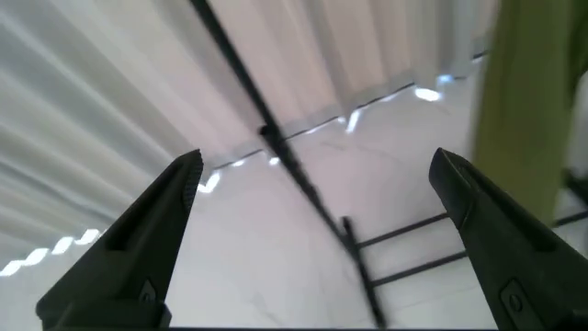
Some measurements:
How far apart are the surface at (214, 228) and the surface at (305, 90) in real space, point to point? Give it in cm. A rough figure will do. Somewhere around 77 cm.
If you measured straight from the surface at (429, 143) to the surface at (66, 71) with a ruler, what would you get? Give it in cm. A rough figure will do. Best guess: 140 cm.
Quick one: depth of the surface at (66, 71)? Give it in cm. A rough figure will do. Estimated at 104 cm.
What depth would a depth sensor at the camera report for the surface at (467, 291)? Give it in cm. A rough figure will do. That's 91 cm.
